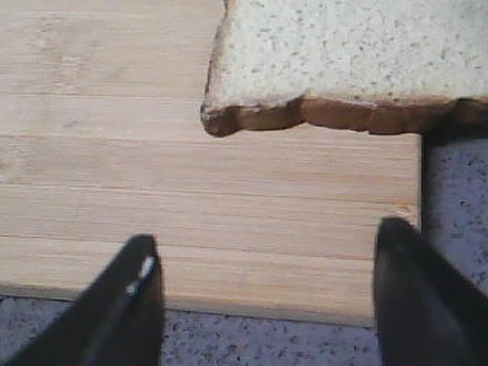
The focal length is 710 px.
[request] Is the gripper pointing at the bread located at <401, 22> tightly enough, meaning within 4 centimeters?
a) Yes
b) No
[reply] b)
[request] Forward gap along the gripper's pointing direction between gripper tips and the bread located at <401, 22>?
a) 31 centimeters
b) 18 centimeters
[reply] b)
